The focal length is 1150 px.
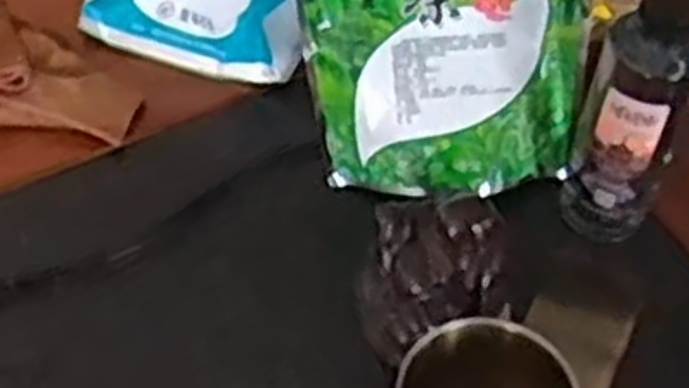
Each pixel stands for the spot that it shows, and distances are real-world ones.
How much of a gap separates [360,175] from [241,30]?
0.439ft

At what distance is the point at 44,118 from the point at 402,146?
9.24 inches

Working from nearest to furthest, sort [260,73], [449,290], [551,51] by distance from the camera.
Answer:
[449,290]
[551,51]
[260,73]

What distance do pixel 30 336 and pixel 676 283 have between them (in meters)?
0.379

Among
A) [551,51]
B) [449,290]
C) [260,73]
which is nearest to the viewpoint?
[449,290]

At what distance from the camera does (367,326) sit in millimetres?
665

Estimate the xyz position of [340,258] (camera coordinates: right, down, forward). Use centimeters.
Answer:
(-0.3, 4.0, 72.4)

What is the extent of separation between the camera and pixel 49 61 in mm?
768

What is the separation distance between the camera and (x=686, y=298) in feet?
2.266

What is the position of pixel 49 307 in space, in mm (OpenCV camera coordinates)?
(-175, 67, 686)

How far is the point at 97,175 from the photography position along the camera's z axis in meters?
0.748

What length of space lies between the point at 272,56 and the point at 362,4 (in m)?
0.100

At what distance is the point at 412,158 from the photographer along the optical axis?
70.5 centimetres

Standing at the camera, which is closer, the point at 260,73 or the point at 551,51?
the point at 551,51

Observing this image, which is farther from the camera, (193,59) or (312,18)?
(193,59)

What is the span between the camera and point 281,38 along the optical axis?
2.469ft

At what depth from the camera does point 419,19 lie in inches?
27.15

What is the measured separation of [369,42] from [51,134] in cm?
21.8

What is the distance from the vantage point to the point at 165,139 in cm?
76.7

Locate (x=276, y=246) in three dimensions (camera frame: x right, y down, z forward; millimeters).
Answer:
(-43, 33, 721)

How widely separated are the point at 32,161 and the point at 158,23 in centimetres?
13.5

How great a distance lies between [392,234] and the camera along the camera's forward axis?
26.07 inches
